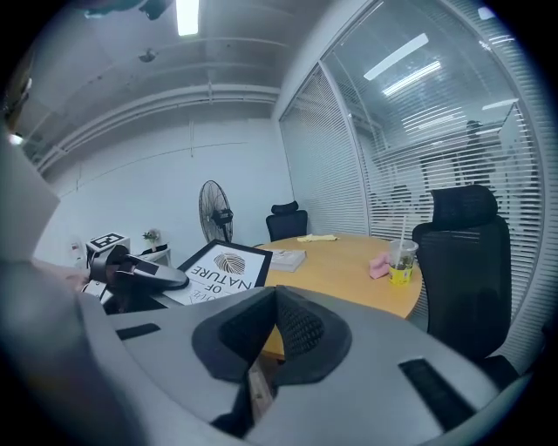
pixel (239, 185) z-depth: 1.82 m
pixel (248, 121) depth estimate: 1.85 m
distant one of pixel (376, 198), pixel (231, 186): pixel (231, 186)
